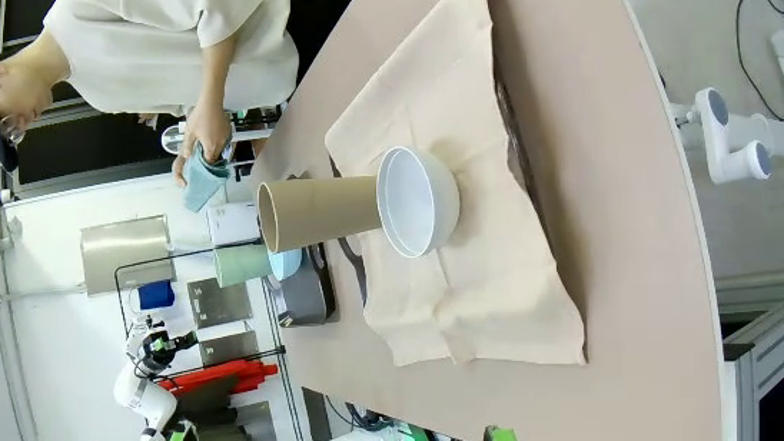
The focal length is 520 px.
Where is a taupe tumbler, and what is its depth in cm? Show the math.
Position in the image: (304, 212)
Endpoints: (315, 180), (321, 241)
Apparent size = sqrt((321 - 315)**2 + (241 - 180)**2) = 61 px
Physical size ~ 7.1 cm
Distance = focal length * physical size / apparent size = 520 * 7.1 / 61 = 60.5 cm
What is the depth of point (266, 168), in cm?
119.8
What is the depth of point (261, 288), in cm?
478.9
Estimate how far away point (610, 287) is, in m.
0.357
